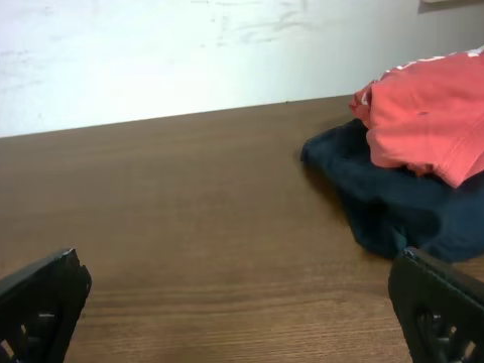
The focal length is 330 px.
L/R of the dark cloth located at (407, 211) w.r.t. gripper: right
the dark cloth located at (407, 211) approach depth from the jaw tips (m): 0.161
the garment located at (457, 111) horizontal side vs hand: right
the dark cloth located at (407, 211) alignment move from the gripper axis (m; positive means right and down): (0.139, 0.062)
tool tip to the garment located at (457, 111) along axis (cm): 21.4
